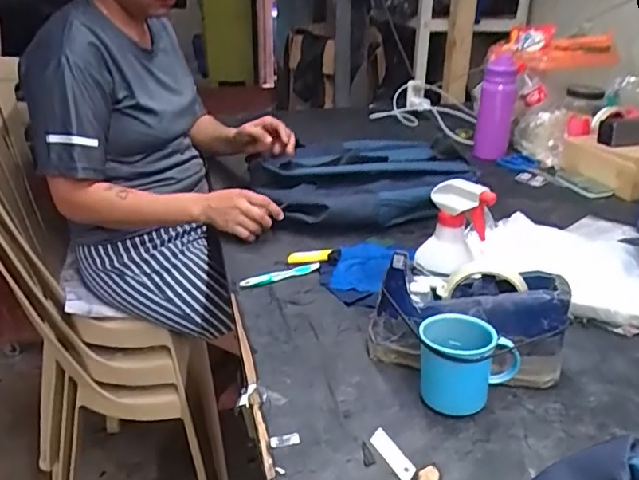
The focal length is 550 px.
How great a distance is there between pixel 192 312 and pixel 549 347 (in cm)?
64.5

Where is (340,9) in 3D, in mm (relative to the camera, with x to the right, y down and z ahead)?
(63, -685, 1637)

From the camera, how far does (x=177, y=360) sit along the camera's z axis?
3.559 ft

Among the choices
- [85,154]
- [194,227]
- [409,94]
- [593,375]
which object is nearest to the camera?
[593,375]

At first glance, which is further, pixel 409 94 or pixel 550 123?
pixel 409 94

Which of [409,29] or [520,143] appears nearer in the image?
[520,143]

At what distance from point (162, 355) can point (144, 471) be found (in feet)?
1.91

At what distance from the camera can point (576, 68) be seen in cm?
138.3

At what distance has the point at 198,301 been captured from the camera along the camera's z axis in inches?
40.18

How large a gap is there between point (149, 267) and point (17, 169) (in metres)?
0.41

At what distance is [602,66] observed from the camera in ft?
4.61

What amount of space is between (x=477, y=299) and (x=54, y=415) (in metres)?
1.03

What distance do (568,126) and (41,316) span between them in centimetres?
118.7

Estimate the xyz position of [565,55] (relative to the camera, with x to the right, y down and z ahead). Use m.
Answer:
(0.598, -0.448, 1.336)

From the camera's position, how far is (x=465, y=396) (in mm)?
555

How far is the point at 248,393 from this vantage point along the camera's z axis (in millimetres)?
594

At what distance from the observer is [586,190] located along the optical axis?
110.5 cm

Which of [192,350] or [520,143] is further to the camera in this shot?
[520,143]

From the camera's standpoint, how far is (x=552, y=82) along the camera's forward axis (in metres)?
1.32

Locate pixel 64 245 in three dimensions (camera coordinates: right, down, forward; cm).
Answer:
(-58.9, 1.2, 126.8)

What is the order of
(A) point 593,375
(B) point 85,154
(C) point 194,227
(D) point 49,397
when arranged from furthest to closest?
(D) point 49,397, (C) point 194,227, (B) point 85,154, (A) point 593,375

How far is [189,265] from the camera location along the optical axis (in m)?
1.02

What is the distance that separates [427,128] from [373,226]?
72.5 cm
